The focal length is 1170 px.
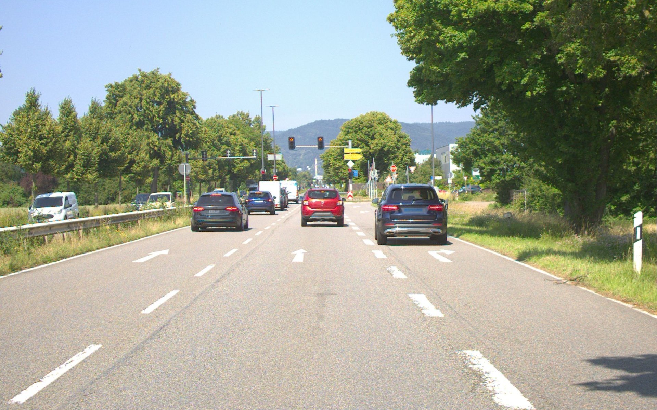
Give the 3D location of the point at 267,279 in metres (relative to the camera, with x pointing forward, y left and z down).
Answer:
(19.49, 0.98, 1.30)

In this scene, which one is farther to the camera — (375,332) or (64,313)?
(64,313)

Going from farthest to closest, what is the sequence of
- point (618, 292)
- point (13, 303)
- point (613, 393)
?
point (618, 292)
point (13, 303)
point (613, 393)

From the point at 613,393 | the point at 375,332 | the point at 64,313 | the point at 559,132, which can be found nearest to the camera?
the point at 613,393

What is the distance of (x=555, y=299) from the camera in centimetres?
1610

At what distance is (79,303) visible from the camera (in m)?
15.3

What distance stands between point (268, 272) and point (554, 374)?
11.5 metres

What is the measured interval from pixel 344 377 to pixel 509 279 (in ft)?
34.4

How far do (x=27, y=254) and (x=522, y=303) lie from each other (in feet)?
32.3

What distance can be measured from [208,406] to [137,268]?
547 inches

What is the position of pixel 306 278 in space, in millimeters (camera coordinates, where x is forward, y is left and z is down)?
(19472, 332, 1292)

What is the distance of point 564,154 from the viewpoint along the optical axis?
109 feet

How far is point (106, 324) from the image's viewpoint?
1303 cm

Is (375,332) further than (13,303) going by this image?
No

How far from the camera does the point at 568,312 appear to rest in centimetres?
1452

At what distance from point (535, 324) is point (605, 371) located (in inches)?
147

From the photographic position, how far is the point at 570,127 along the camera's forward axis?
33.9 m

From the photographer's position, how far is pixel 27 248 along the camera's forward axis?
76.1 feet

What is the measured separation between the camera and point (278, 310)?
14.6 meters

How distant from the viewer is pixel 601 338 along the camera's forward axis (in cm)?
1203

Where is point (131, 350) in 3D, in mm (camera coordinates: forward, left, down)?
(10995, 1827, 1390)

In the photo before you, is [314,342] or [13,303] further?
[13,303]

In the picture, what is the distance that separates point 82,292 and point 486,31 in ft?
55.9
